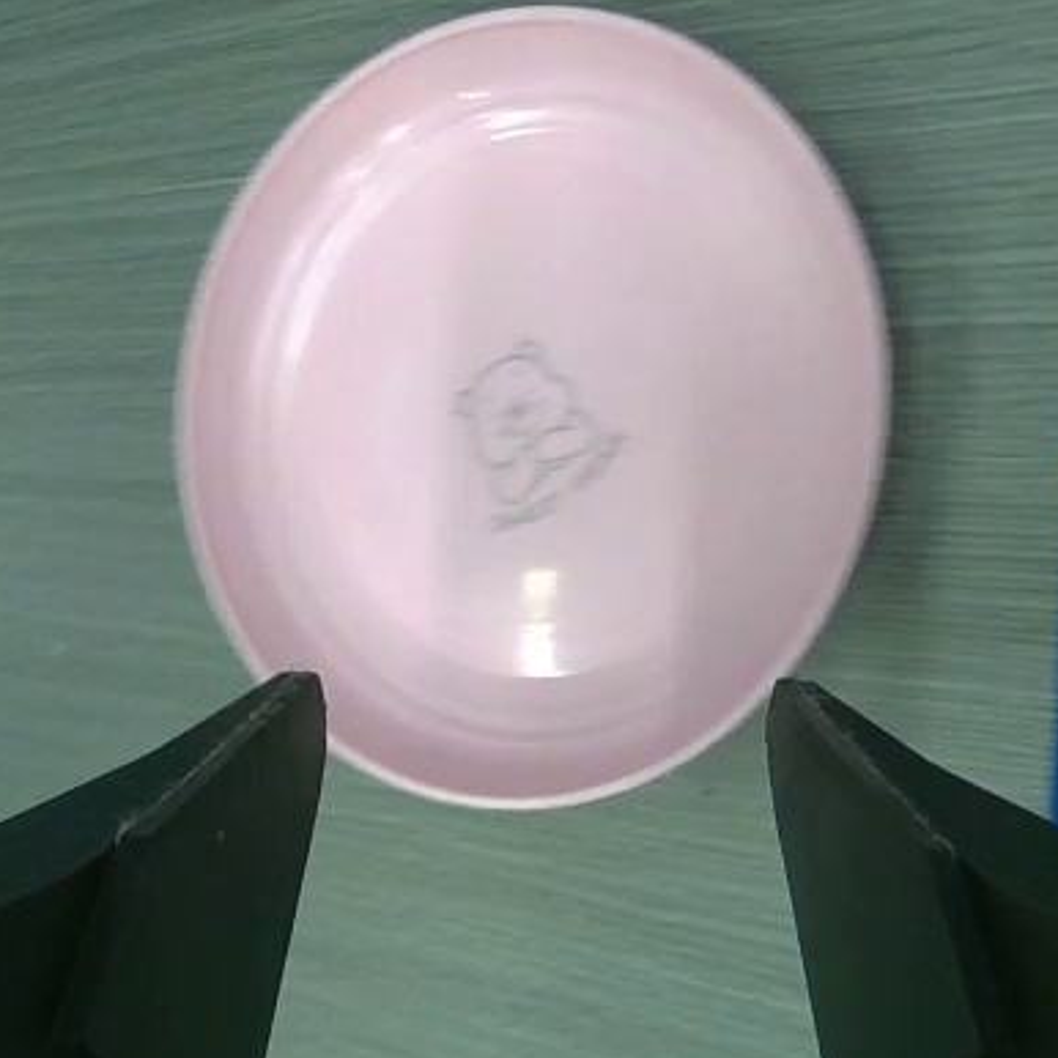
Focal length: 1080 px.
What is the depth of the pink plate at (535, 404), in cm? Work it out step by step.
Actual size ~ 19.4 cm
Edges: (533, 9), (533, 807)
Apparent size = 807 - 9 = 798 px
Distance = focal length * actual size / apparent size = 1080 * 19.4 / 798 = 26.3 cm
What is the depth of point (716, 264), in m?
0.264
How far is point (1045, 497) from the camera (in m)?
0.239
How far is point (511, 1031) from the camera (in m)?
0.303
